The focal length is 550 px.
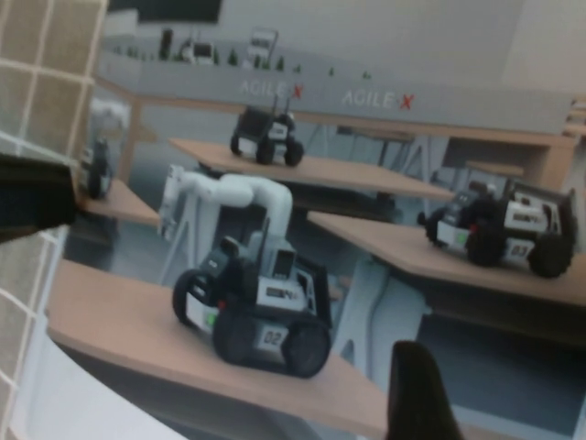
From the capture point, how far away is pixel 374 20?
17.0 cm

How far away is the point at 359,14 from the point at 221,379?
0.12 metres

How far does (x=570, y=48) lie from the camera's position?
139 millimetres

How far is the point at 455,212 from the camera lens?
0.497ft

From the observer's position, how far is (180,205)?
20.0 cm

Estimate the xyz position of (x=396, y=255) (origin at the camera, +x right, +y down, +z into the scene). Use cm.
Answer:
(3.0, 0.7, 15.9)

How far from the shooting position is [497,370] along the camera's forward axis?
0.463 feet

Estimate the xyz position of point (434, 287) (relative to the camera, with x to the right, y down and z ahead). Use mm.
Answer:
(39, 15, 152)

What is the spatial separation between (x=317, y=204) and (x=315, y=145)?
0.02 metres

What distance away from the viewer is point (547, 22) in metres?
0.14

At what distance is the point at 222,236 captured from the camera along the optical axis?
0.19m

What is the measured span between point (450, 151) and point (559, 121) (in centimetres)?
2.8

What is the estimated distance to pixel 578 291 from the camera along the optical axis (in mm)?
134

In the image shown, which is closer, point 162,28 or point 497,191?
point 497,191

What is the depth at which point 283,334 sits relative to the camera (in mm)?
175

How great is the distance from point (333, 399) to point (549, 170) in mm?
86

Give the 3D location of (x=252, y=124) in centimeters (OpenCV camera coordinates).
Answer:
(-1.3, -3.7, 19.0)

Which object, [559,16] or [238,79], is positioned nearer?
[559,16]

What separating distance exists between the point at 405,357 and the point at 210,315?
9.5cm

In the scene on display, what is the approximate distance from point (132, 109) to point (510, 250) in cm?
14.6
